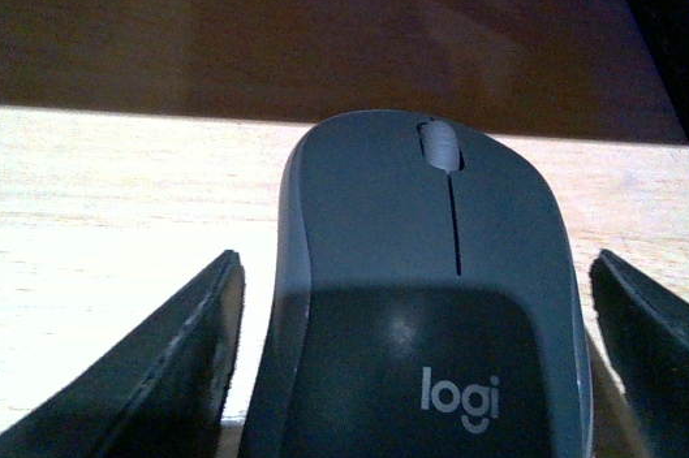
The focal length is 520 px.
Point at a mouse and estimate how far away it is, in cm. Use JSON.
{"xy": [426, 337], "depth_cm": 7.4}
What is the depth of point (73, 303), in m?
0.100
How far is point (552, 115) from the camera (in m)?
0.150
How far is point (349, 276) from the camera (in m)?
0.081
